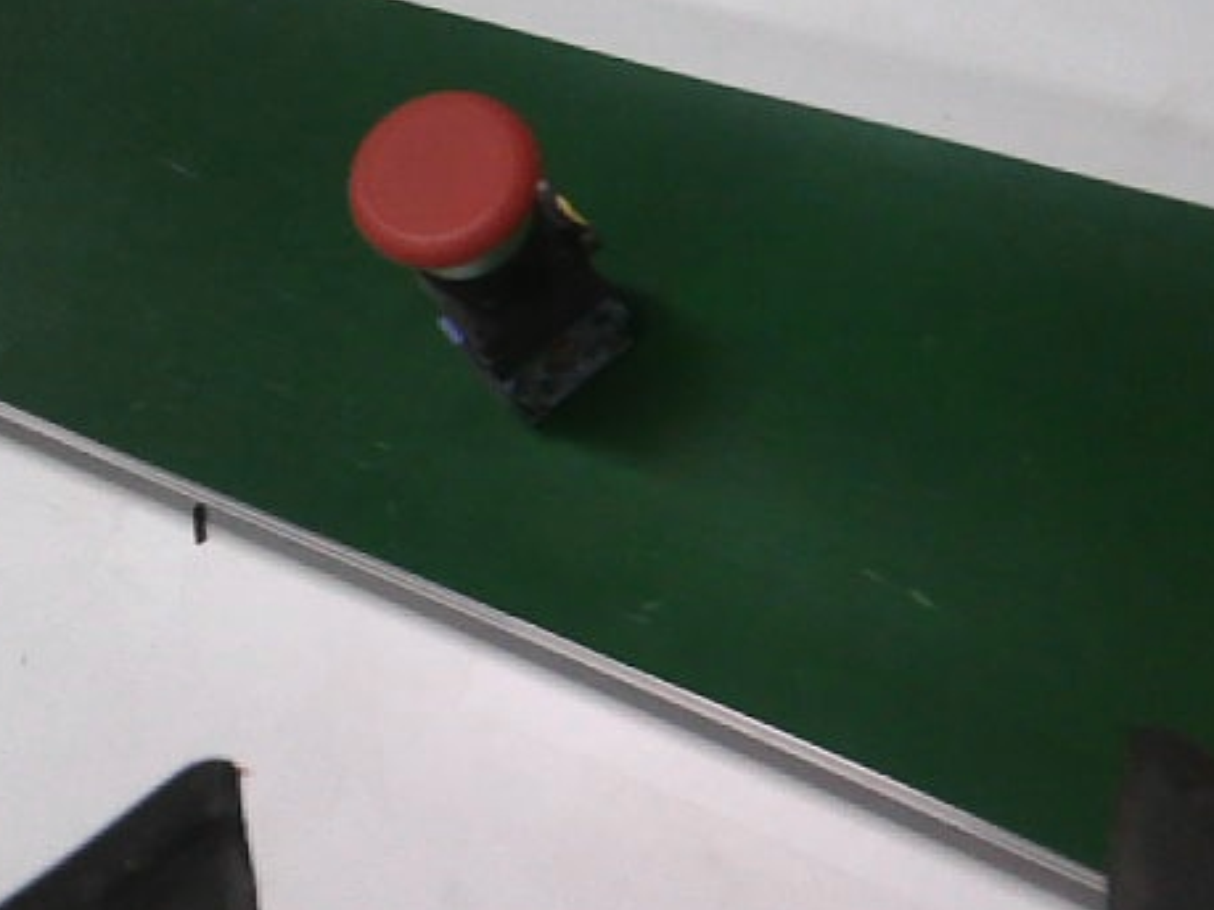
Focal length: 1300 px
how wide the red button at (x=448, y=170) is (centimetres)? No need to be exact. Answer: 3 centimetres
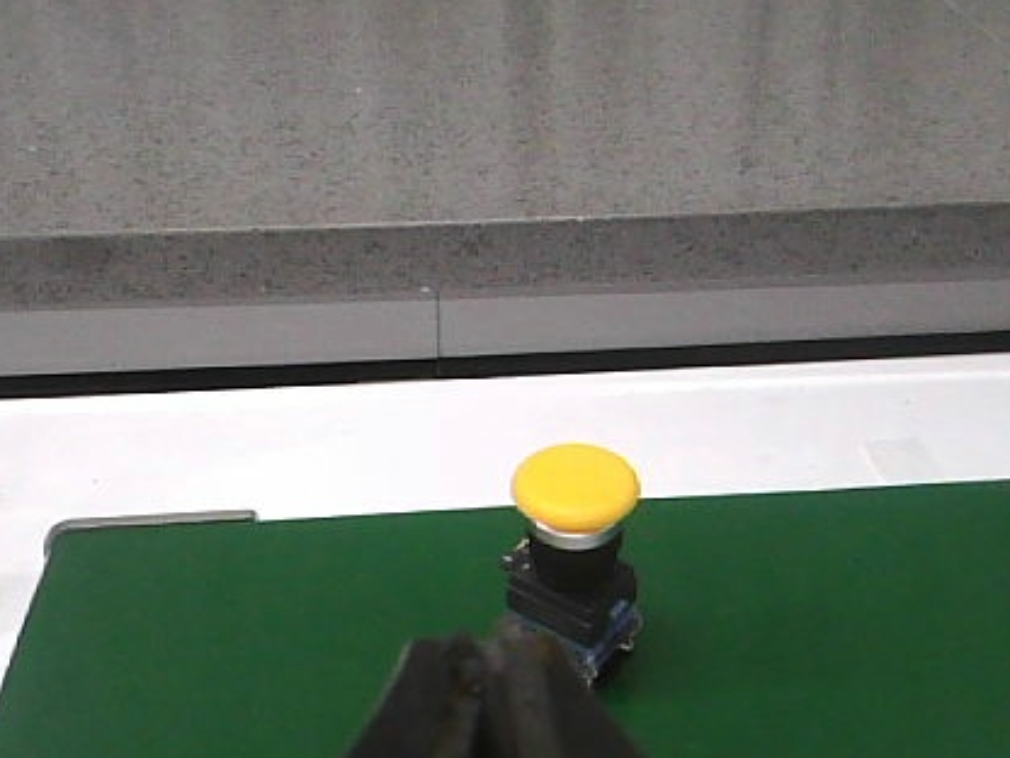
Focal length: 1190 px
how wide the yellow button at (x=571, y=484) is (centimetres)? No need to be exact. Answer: 4 centimetres
